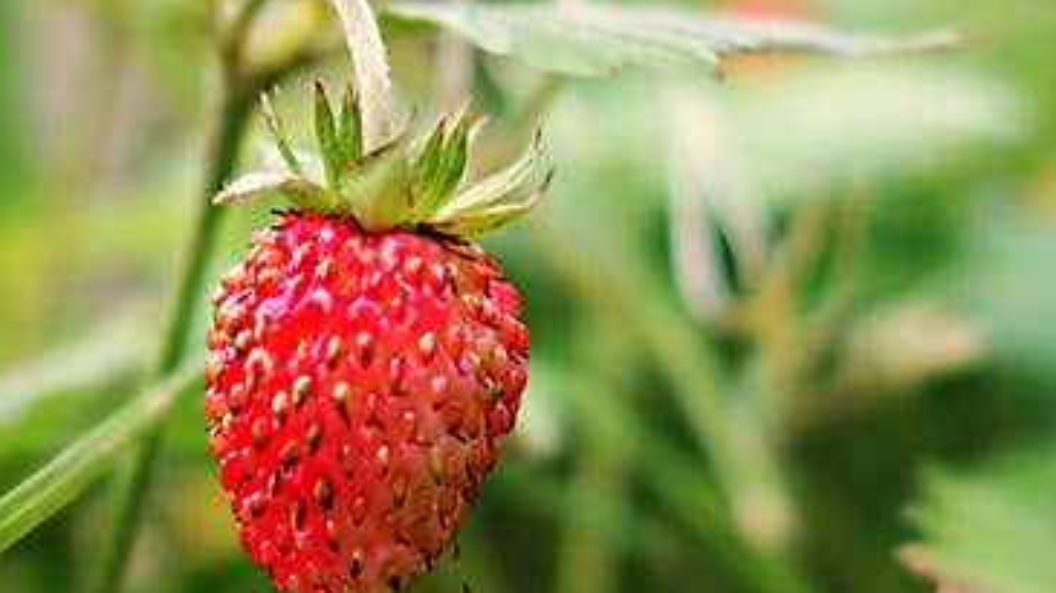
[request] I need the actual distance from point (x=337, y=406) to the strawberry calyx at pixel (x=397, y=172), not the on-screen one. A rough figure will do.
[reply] 1 cm
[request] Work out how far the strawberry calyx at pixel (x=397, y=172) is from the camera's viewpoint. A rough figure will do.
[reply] 10 cm
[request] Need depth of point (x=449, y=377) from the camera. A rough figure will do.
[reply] 9 cm
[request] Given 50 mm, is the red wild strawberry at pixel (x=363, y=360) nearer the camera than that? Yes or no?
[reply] no
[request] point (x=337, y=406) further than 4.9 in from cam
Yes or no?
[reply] no
